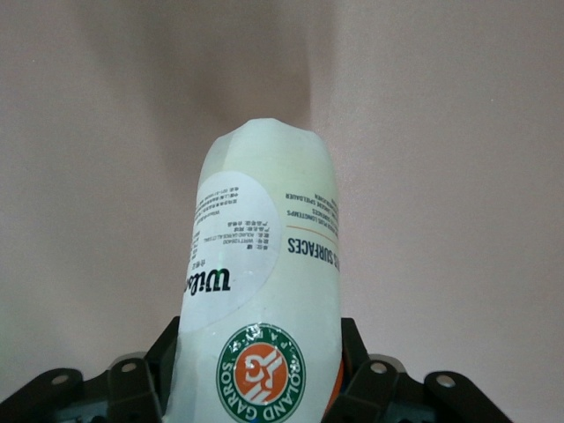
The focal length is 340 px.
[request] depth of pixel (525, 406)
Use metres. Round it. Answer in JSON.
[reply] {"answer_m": 0.44}
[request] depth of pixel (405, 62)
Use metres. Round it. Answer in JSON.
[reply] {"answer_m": 0.21}
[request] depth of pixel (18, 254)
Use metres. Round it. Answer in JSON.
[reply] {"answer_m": 0.30}
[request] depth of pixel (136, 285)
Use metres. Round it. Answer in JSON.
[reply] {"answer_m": 0.32}
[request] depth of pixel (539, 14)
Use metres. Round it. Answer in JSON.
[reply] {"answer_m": 0.20}
